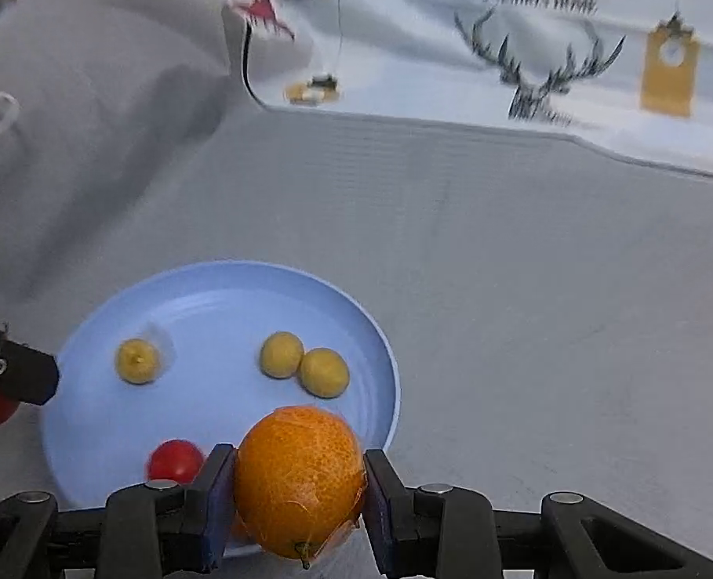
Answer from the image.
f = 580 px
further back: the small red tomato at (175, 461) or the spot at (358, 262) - The spot at (358, 262).
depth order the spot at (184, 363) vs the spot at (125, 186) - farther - The spot at (125, 186).
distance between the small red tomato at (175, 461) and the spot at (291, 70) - 49 centimetres.
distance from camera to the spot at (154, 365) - 33 centimetres.
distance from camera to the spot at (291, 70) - 63 centimetres.
